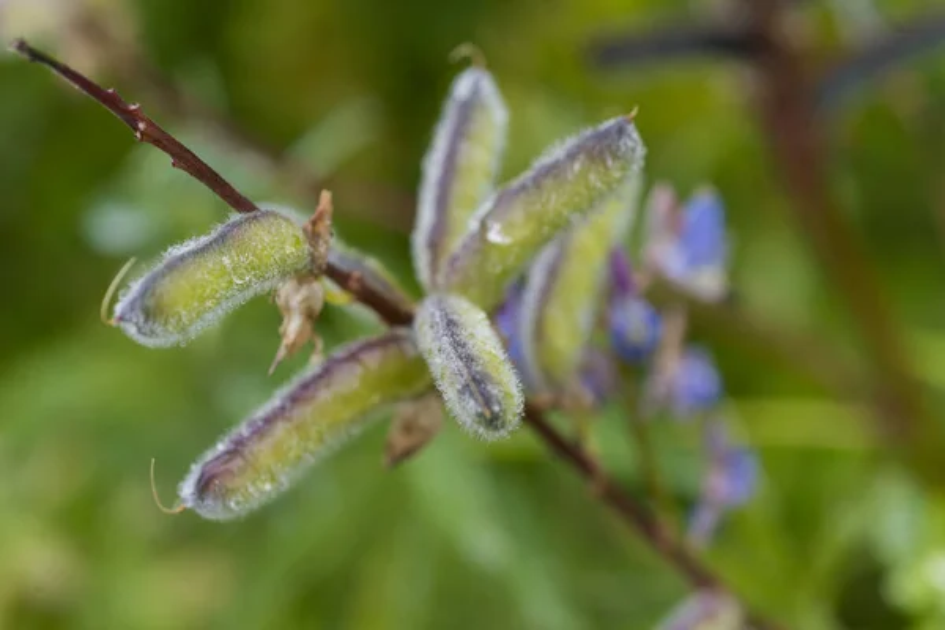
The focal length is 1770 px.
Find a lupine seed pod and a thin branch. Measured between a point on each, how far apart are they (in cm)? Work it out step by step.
Lupine seed pod: pixel (304, 424), depth ~ 16.9 cm
Thin branch: pixel (403, 317), depth ~ 17.6 cm
Difference in the image plane ~ 1.4 cm
Depth difference = 17.6 - 16.9 = 0.7 cm
Distance = sqrt(difference in the image plane**2 + depth difference**2) = sqrt(1.4**2 + 0.7**2) = 1.6 cm
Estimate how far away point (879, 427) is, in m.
0.29
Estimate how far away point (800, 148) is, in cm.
27.5
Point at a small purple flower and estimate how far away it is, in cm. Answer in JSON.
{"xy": [723, 481], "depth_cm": 23.3}
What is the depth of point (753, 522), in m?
0.26
